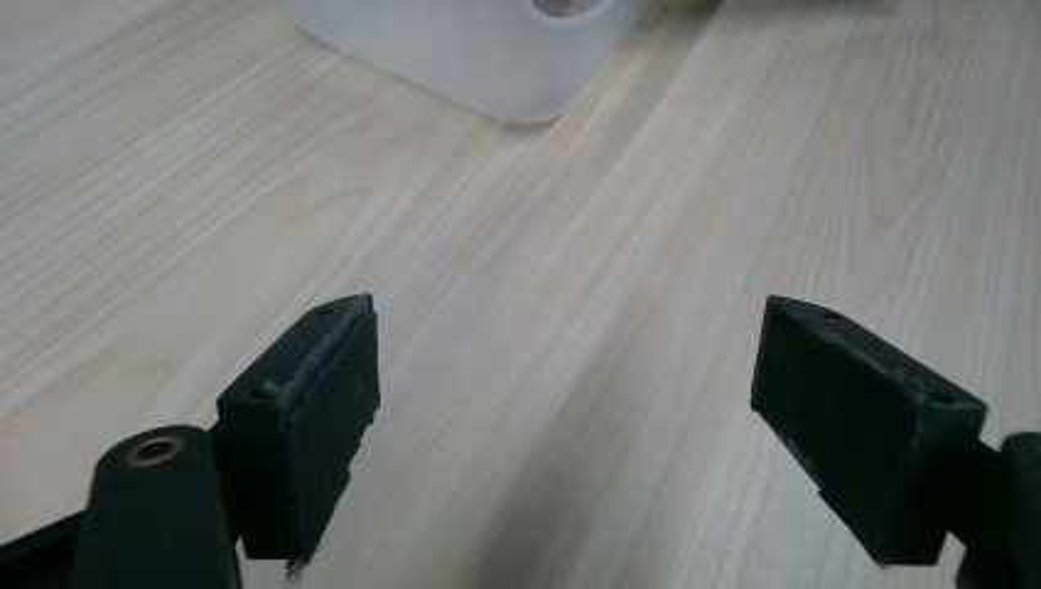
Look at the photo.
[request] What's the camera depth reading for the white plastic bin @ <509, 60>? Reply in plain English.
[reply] The distance from the camera to the white plastic bin @ <509, 60> comes out to 17.7 cm.
